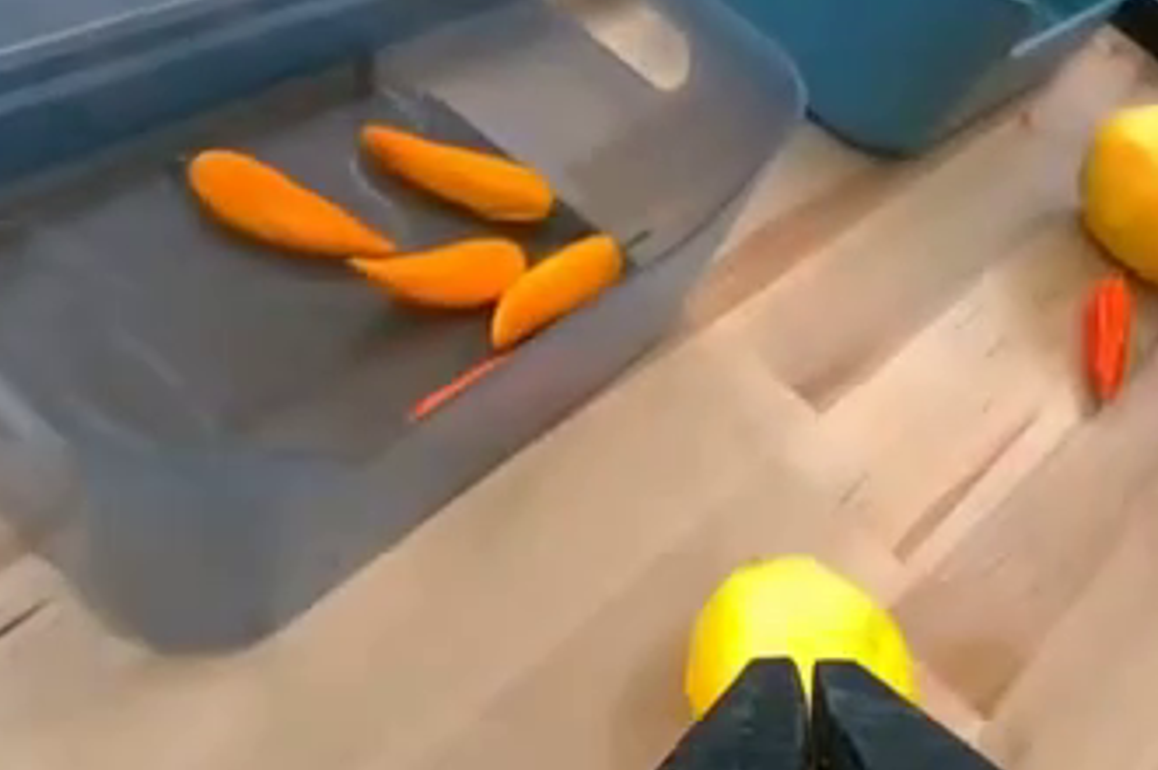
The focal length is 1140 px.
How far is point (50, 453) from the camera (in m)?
0.184
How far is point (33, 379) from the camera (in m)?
0.256
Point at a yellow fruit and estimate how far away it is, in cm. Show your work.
Pixel: (792, 624)
Edge pixels: (690, 640), (896, 624)
Size in pixels = √((896 − 690)² + (640 − 624)²) = 207 px
Real size ≈ 4.4 cm
Depth = focal length × real size ÷ size in pixels = 1140 × 4.4 ÷ 207 = 24.2 cm
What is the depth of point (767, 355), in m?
0.340
